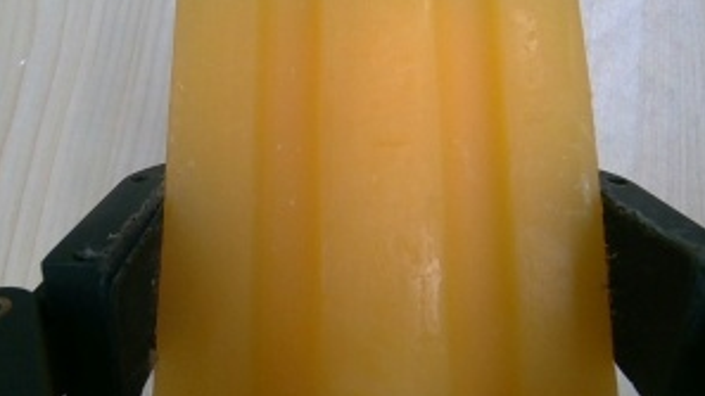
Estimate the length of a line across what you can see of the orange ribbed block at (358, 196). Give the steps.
True size ≈ 6.6 cm
Endpoints: (167, 196), (599, 196)
Size in the image = 599 − 167 = 432 px
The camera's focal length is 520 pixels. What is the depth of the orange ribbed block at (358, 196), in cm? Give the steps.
Depth = focal length × true size / size in the image = 520 × 6.6 / 432 = 7.9 cm
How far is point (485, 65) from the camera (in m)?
0.081
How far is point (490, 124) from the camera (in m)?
0.079
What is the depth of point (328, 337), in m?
0.074
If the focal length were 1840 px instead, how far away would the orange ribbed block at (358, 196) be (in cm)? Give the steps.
Depth = focal length × true size / size in the image = 1840 × 6.6 / 432 = 28.1 cm
